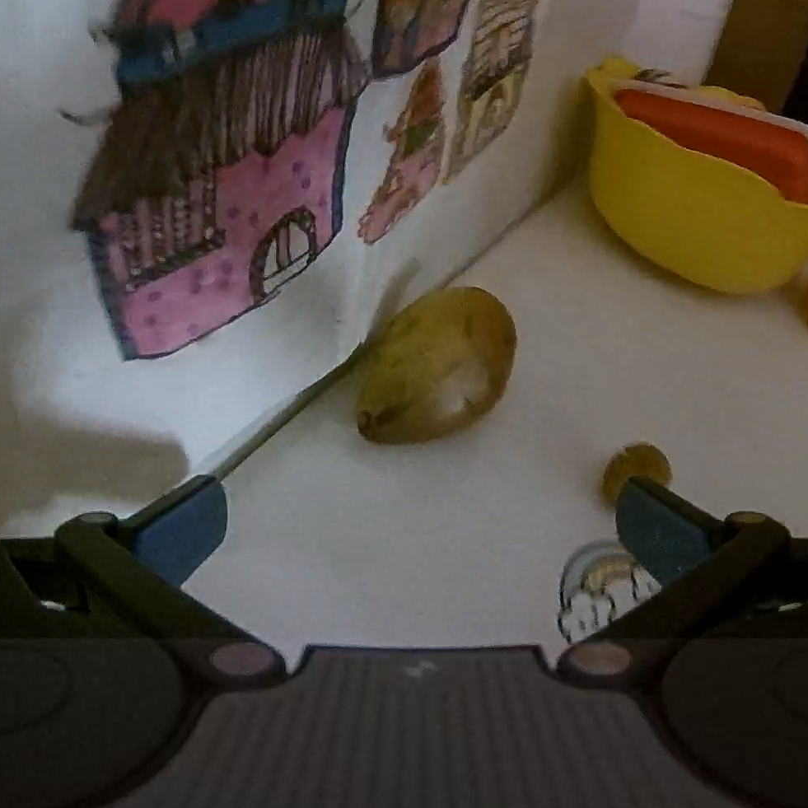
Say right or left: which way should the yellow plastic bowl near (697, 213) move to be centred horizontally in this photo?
left
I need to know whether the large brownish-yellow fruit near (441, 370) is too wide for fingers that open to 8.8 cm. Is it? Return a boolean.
false
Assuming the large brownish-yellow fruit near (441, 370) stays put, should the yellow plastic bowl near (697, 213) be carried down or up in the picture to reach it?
down
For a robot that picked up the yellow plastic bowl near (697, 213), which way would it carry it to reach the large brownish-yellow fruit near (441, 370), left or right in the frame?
left
